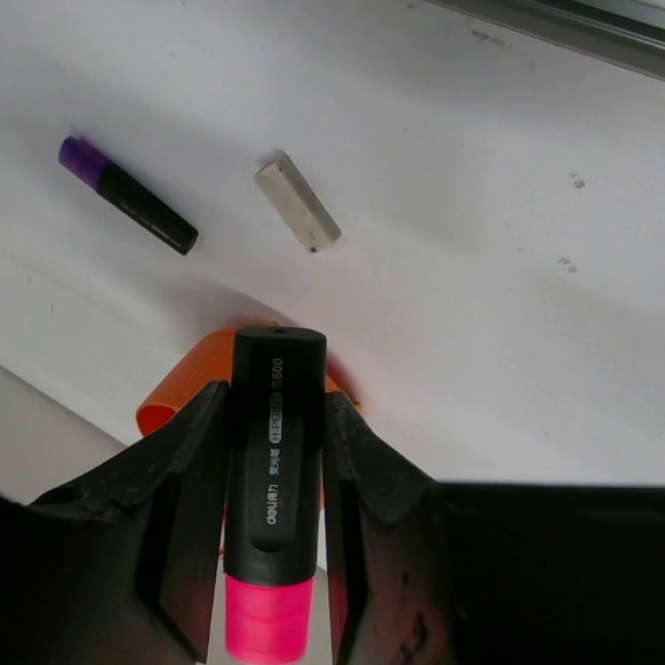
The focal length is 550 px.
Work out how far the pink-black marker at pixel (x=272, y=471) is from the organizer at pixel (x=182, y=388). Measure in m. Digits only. 0.219
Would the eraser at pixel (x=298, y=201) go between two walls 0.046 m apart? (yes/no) Yes.
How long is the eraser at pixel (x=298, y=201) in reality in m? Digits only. 0.056
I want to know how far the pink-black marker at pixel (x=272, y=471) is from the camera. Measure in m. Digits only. 0.144
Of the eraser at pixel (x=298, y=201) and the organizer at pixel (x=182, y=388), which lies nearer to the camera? eraser
